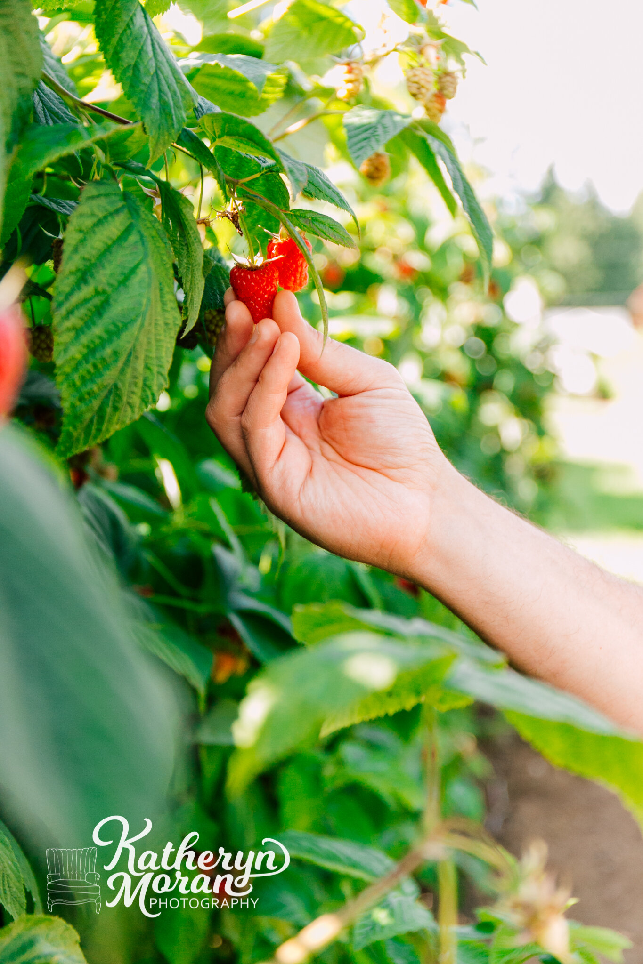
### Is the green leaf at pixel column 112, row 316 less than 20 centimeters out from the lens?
Nope.

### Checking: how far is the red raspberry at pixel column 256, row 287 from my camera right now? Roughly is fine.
43 centimeters.

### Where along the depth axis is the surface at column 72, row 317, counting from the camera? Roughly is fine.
33 centimeters.

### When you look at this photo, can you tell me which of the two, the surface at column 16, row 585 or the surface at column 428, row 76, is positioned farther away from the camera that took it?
The surface at column 428, row 76.

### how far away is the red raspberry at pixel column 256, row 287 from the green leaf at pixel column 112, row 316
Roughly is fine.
11 centimeters.

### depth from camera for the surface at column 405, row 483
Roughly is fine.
51 centimeters.

